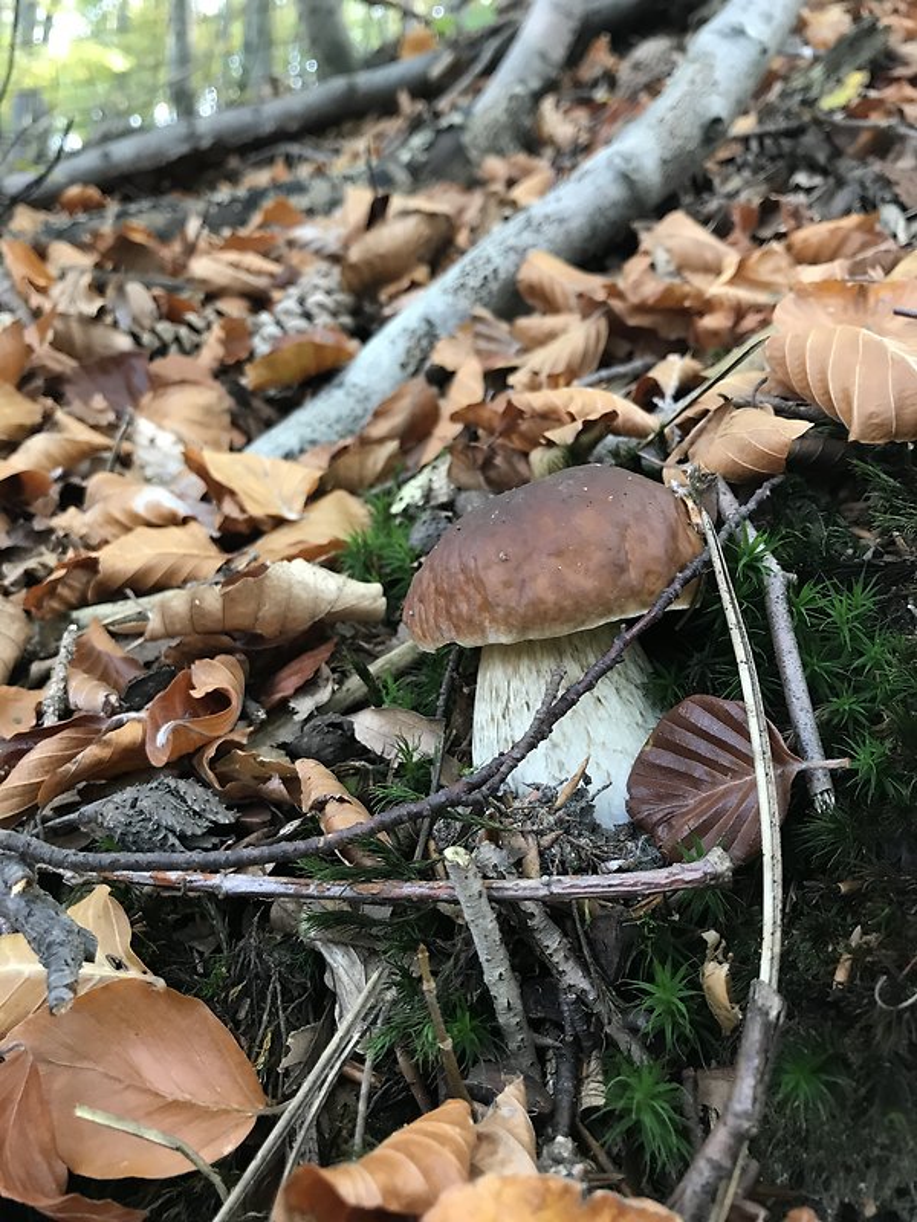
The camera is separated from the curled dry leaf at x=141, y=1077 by 11.7 in.
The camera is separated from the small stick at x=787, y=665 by 13.7 in.
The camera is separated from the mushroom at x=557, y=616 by 13.2 in.
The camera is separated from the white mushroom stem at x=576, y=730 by 14.5 in.
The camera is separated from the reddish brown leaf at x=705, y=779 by 13.1 in.
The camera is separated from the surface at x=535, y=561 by 13.3 in.
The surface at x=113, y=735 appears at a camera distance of 15.1 in.
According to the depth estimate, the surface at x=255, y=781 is 15.0 in from the camera.
